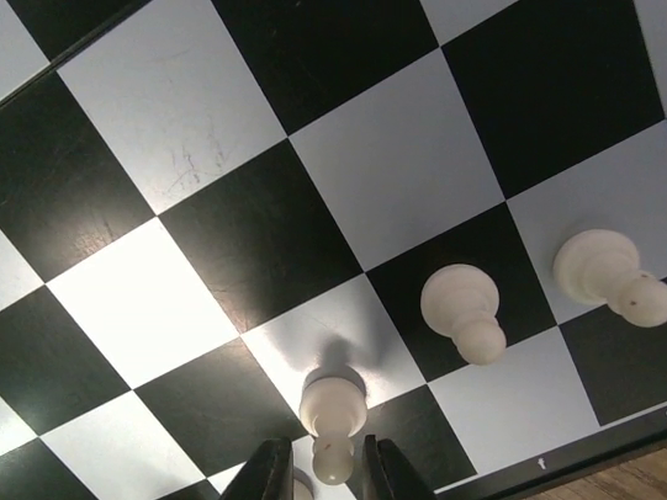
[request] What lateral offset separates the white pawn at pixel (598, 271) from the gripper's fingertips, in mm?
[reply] Estimate: 52 mm to the right.
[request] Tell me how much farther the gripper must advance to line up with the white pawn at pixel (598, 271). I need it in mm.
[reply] Approx. 13 mm.
